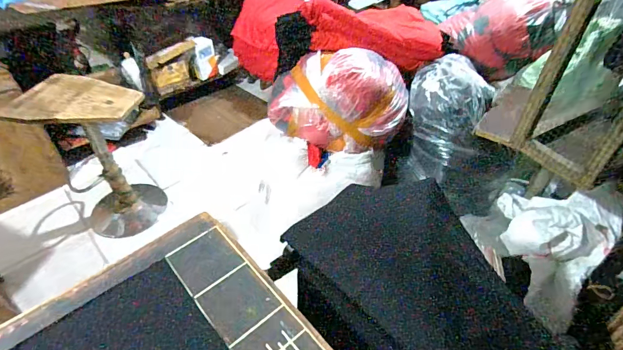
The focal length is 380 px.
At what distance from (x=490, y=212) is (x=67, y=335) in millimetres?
1288

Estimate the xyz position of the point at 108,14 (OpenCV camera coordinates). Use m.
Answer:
(-1.128, -0.892, 2.088)

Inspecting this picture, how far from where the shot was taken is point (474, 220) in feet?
4.358

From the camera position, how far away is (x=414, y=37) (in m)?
1.428

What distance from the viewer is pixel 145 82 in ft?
7.819

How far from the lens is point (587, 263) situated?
3.788 feet

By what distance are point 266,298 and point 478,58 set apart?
150.2 centimetres

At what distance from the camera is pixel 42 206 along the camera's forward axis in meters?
1.952

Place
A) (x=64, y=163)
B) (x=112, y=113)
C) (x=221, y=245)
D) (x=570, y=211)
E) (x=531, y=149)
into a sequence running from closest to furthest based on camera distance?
(x=221, y=245) < (x=531, y=149) < (x=570, y=211) < (x=112, y=113) < (x=64, y=163)

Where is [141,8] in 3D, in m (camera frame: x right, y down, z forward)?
(-0.967, -0.951, 2.140)

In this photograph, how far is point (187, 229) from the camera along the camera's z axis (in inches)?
26.89

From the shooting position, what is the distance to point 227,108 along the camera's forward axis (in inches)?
105.34

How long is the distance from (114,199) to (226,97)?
3.785 feet

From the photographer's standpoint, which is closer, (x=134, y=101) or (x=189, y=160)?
(x=134, y=101)

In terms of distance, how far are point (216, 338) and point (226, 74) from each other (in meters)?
2.480

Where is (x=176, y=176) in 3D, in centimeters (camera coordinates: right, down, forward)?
(-80.0, 0.7, 222.4)

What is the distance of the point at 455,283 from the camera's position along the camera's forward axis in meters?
0.735

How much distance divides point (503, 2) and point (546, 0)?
0.281 meters

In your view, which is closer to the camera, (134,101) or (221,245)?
(221,245)

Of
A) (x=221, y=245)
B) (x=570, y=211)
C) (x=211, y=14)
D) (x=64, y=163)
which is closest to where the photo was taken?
(x=221, y=245)

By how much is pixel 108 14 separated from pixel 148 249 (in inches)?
76.92

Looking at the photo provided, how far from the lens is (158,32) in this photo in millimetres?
2298

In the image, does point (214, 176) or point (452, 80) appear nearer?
point (452, 80)
